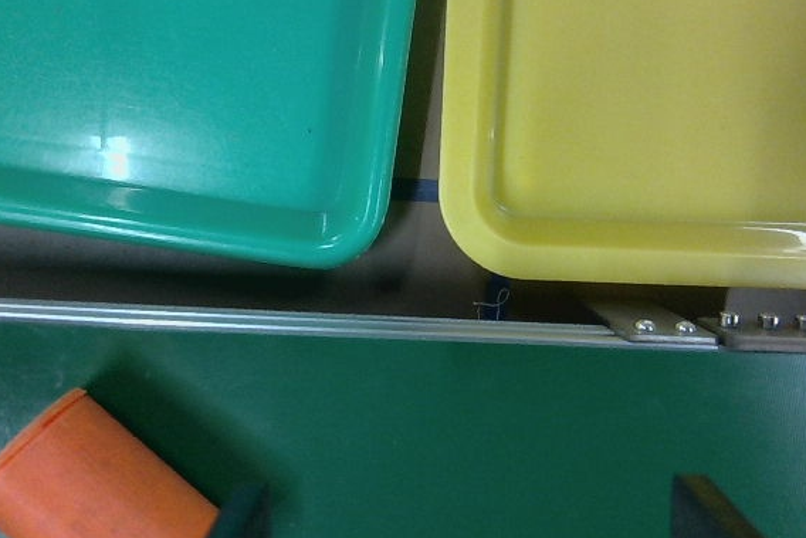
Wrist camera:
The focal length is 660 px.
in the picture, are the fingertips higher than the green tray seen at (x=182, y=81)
no
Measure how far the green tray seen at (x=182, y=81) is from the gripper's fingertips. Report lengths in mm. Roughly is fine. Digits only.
209
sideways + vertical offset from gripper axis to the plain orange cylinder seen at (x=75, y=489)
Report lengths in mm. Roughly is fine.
123 left and 24 down
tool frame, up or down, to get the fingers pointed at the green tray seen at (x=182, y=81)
up
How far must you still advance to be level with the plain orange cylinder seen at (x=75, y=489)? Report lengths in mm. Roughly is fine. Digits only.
52
